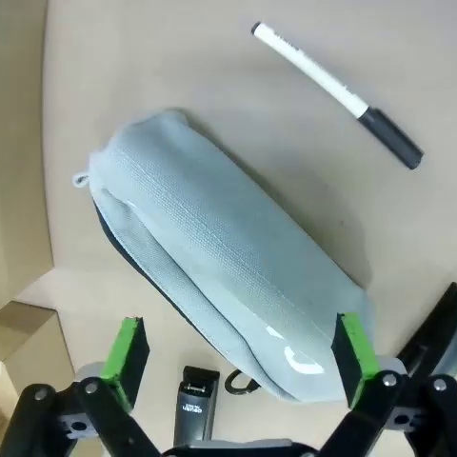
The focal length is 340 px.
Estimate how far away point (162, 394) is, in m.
0.314
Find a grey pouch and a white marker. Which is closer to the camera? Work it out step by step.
Grey pouch: pixel (223, 258), depth ≈ 17.2 cm
White marker: pixel (337, 95), depth ≈ 19.9 cm
Compare the depths: 17.2 < 19.9
Closer to the camera: grey pouch
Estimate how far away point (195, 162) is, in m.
0.181
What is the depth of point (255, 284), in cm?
17.1
